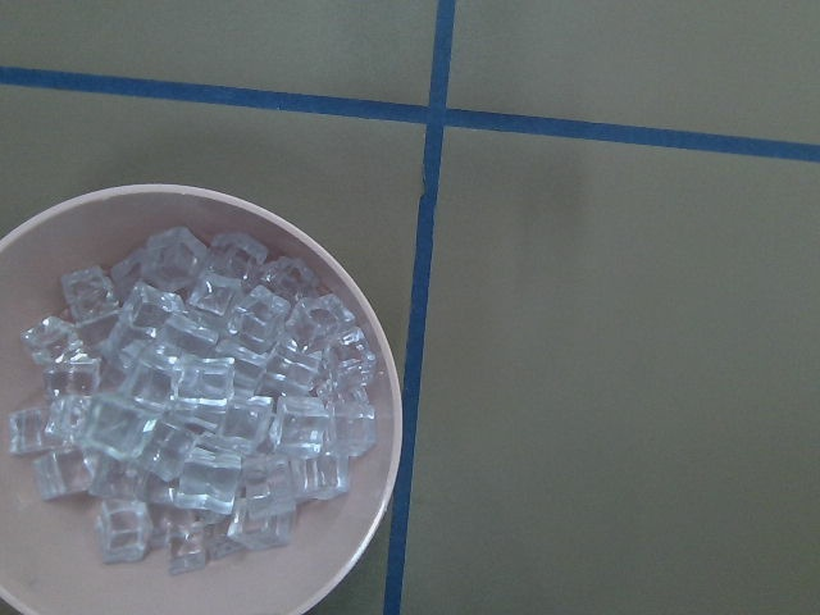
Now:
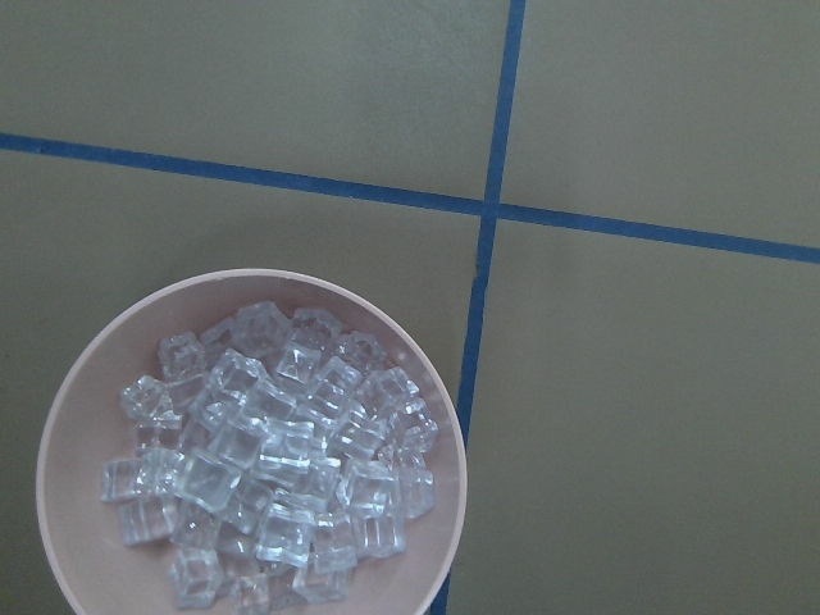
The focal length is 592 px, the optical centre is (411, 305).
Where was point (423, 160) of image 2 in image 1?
[357, 63]
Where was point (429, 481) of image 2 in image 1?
[372, 416]
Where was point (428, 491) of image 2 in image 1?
[371, 427]
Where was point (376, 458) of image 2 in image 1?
[314, 394]
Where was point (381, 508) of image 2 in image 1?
[318, 447]
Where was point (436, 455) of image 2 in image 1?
[376, 388]
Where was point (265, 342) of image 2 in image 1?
[176, 272]
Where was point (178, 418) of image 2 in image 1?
[94, 361]
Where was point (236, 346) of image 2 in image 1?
[147, 279]
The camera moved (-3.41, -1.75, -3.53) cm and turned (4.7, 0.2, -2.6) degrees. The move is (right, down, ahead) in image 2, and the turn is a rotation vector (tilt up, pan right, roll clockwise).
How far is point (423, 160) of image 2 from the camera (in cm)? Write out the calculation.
Same point in image 1: (357, 63)
Lens distortion: small
With the camera's turn undone = (357, 63) rotated by (-4.7, -0.2, 2.6) degrees = (366, 116)
Shift in x = 366 - 423 = -57 px
Pixels from centre = 366 - 411 = -45 px
Depth = (focal length · move right - pixels from centre · move ahead) / shift = (592 · (-3.41) - (-45) · (-3.53)) / (-57) = (-2018.72 - 158.85) / (-57) = -2177.57 / (-57) = 38.2 cm
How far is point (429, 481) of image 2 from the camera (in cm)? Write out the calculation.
Same point in image 1: (372, 416)
Lens distortion: small
With the camera's turn undone = (372, 416) rotated by (-4.7, -0.2, 2.6) degrees = (363, 465)
Shift in x = 363 - 429 = -66 px
Pixels from centre = 363 - 411 = -48 px
Depth = (focal length · move right - pixels from centre · move ahead) / shift = (592 · (-3.41) - (-48) · (-3.53)) / (-66) = (-2018.72 - 169.44) / (-66) = -2188.16 / (-66) = 33.2 cm
